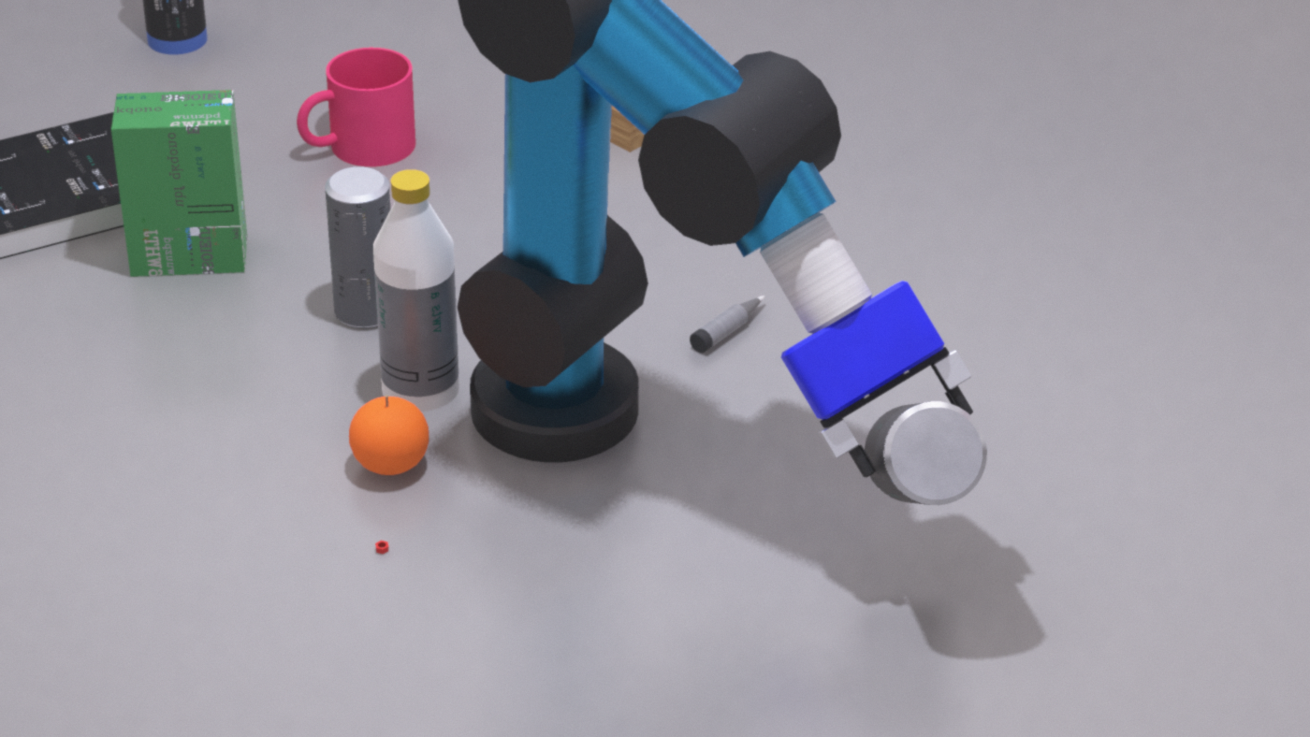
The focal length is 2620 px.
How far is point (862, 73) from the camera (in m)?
2.58
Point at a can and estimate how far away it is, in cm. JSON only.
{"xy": [355, 240], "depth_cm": 216.7}
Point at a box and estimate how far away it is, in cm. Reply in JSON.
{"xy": [180, 182], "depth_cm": 222.9}
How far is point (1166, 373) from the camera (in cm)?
218.8
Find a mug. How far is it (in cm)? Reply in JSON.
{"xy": [366, 108], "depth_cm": 239.3}
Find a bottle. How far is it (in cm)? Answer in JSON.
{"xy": [416, 298], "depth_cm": 206.7}
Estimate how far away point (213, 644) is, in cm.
190.7
